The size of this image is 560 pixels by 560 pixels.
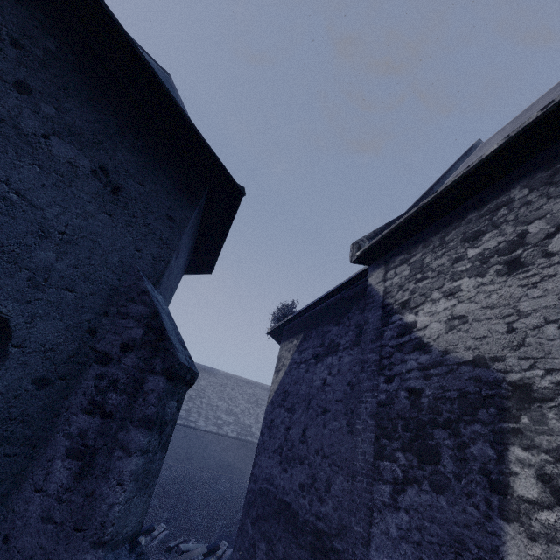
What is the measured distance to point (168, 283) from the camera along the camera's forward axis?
530cm

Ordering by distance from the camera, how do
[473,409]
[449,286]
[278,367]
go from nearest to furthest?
[473,409] < [449,286] < [278,367]

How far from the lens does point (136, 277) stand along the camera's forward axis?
150 inches

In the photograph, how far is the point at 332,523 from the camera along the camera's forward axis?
16.0 ft

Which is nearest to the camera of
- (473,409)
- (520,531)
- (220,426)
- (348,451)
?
(520,531)

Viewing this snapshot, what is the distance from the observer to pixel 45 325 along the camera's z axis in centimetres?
301

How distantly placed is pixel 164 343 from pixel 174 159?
3053 millimetres

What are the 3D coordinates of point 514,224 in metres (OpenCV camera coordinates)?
(2.57, -0.61, 3.06)

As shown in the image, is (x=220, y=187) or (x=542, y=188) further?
(x=220, y=187)

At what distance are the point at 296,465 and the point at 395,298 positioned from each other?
15.5 ft

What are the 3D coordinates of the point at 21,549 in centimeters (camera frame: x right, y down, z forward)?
(-230, 240, 249)

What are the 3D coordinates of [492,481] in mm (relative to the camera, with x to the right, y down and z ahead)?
(1798, 1709, 2373)

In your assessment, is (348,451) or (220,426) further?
(220,426)

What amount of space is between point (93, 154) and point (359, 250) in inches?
178

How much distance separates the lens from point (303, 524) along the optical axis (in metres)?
5.54

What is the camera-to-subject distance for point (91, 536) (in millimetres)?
2504

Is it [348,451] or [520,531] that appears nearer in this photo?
[520,531]

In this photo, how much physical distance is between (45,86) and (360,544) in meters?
6.44

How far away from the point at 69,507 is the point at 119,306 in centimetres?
204

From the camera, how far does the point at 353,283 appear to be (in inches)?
272

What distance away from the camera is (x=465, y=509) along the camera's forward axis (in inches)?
97.3

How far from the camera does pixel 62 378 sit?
10.2 ft

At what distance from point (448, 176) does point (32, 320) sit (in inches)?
370
